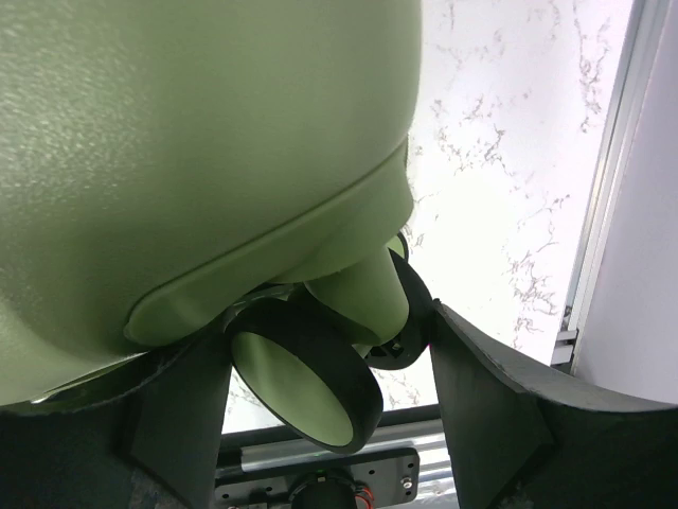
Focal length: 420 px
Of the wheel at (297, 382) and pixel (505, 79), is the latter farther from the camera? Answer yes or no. yes
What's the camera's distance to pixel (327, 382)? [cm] around 10.9cm
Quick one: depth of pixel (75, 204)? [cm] around 6.3cm
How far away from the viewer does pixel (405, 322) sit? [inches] around 4.8in
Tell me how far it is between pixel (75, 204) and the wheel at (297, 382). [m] around 0.075m
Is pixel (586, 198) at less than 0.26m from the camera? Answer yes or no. no
